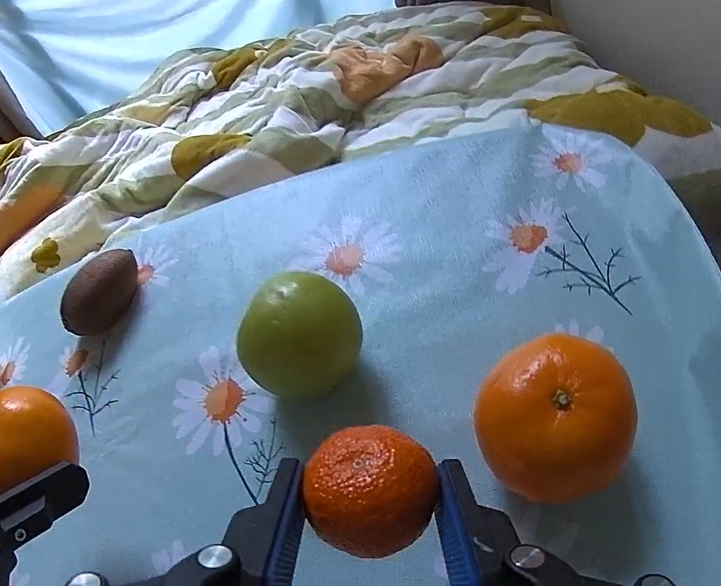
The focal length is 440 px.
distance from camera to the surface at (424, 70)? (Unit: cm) 74.7
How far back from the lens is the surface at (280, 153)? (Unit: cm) 56.2
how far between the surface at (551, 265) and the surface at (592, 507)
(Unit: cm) 11.9
